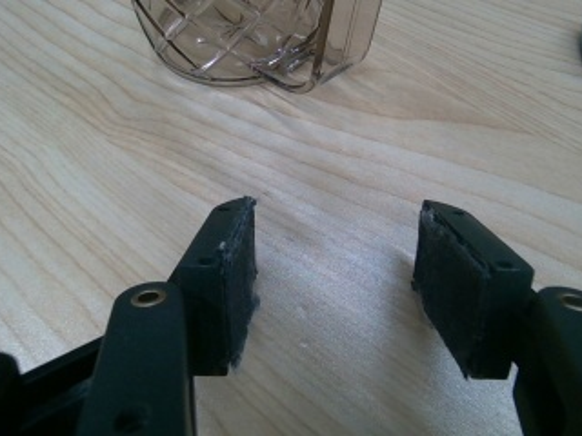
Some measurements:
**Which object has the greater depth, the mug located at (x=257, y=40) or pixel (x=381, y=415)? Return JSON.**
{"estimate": "mug located at (x=257, y=40)"}

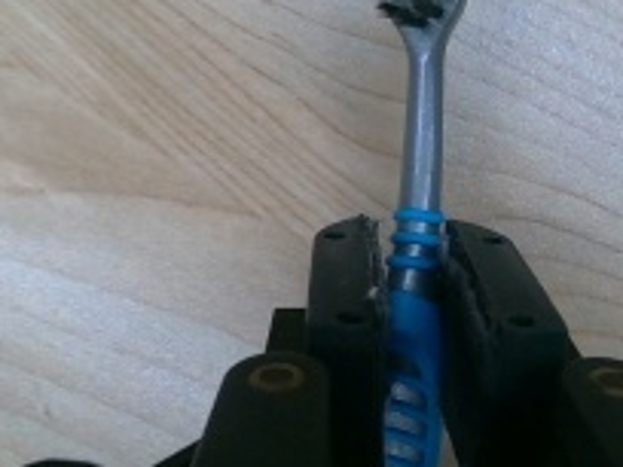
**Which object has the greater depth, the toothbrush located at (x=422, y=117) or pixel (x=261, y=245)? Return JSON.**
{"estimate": "pixel (x=261, y=245)"}

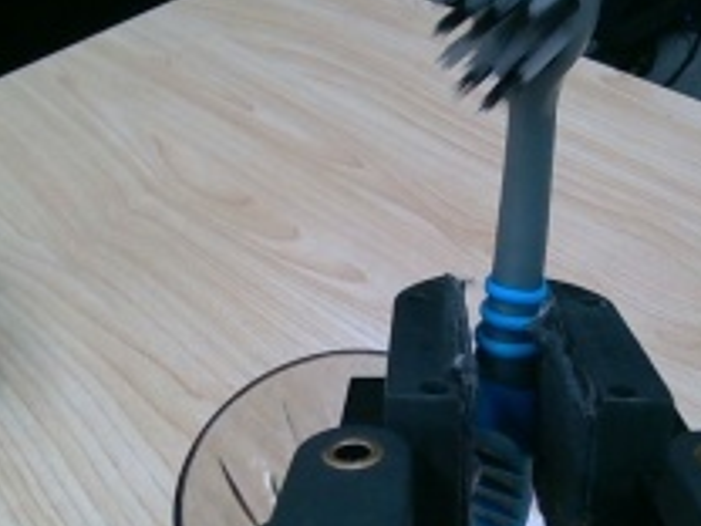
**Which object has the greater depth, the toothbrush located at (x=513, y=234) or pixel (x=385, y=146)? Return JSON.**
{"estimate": "pixel (x=385, y=146)"}

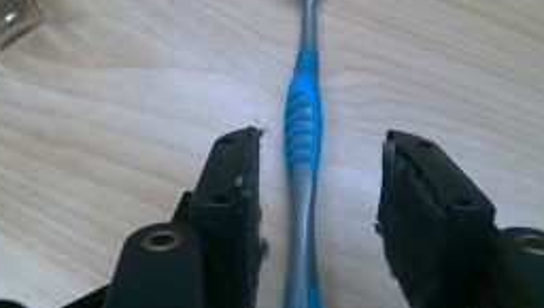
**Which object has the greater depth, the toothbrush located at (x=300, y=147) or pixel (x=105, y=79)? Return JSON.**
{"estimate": "pixel (x=105, y=79)"}

